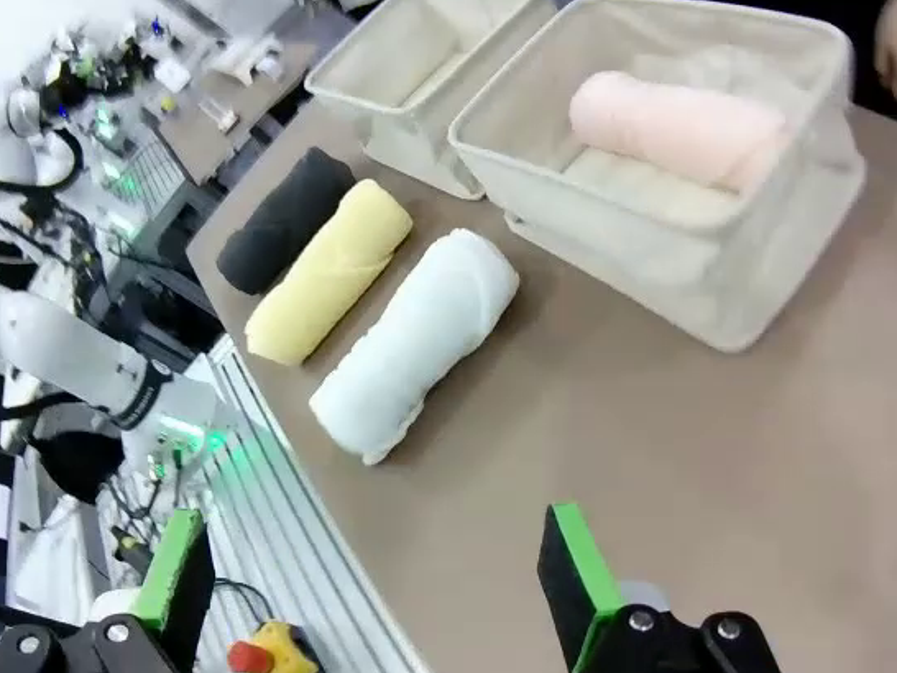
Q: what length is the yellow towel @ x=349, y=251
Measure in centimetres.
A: 21.3 centimetres.
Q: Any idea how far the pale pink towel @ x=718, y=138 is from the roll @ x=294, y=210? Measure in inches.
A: 19.7 inches.
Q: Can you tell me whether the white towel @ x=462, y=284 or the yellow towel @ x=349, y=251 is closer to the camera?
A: The white towel.
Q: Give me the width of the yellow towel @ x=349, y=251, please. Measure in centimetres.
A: 7.7 centimetres.
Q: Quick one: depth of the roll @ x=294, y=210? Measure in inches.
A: 28.3 inches.
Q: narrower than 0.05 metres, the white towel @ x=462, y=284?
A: No.
